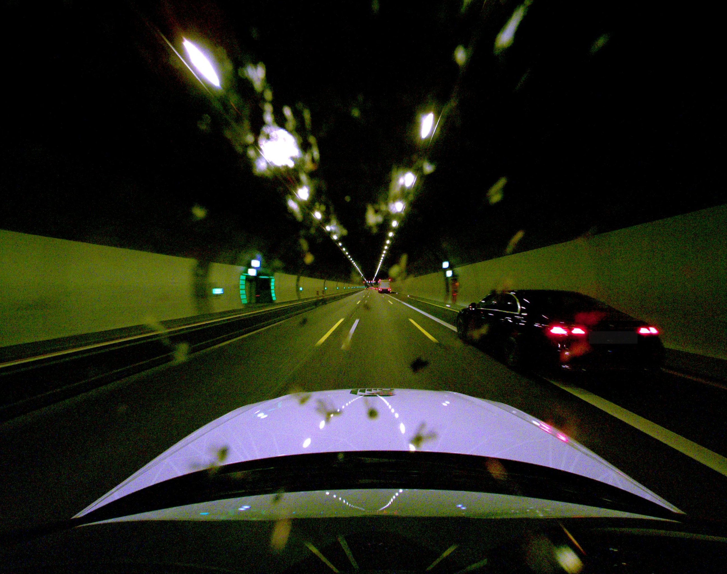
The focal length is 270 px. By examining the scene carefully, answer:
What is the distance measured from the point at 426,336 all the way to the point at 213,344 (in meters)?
6.10

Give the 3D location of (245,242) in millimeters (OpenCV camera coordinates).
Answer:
(-8382, -2883, 18475)

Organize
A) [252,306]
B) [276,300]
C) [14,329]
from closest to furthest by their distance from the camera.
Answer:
[14,329] < [252,306] < [276,300]

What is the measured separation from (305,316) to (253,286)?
12429 mm

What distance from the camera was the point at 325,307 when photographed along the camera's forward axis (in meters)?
21.3

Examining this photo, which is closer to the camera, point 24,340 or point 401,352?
point 401,352

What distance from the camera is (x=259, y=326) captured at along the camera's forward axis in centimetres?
1046

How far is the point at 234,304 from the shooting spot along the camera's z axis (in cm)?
1894

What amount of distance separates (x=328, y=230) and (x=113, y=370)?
81.7 ft

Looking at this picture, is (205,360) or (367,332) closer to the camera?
(205,360)

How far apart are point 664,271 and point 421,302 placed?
20697mm

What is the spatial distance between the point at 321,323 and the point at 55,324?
8.29 m

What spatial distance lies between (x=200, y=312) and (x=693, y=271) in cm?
1888

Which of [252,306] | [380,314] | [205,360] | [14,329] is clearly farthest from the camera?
[252,306]

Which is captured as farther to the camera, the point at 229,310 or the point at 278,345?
the point at 229,310

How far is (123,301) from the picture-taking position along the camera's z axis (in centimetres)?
1073

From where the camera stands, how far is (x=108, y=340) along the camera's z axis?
8.46 meters

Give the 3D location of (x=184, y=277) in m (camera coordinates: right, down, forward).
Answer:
(-9.58, -0.40, 14.13)

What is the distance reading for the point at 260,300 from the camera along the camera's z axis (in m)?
25.3

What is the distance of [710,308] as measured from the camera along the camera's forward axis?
18.4 feet

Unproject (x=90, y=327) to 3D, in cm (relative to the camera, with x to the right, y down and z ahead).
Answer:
(-946, 143, 926)

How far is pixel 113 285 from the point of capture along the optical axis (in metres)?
10.3

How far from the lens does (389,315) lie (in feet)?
49.1
